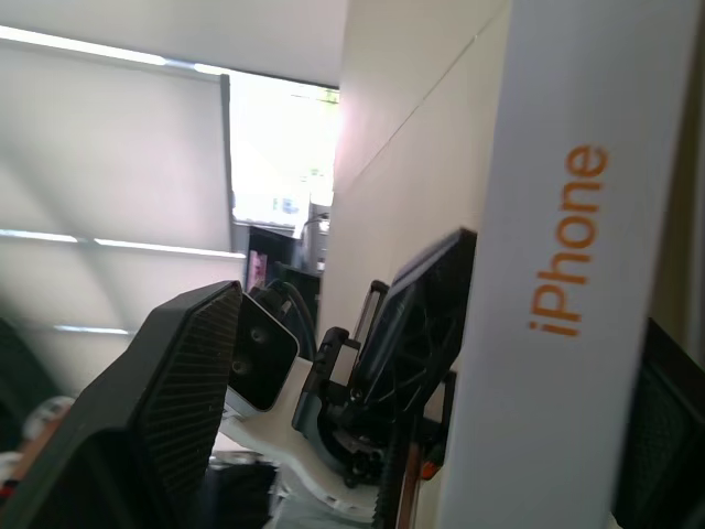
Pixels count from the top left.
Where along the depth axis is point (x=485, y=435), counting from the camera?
6.3 cm
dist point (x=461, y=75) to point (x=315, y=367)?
20.7 cm
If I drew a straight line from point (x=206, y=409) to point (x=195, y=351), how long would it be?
1.2 cm
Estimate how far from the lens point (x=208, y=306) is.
7.9 cm
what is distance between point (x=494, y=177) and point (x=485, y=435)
3.8 cm
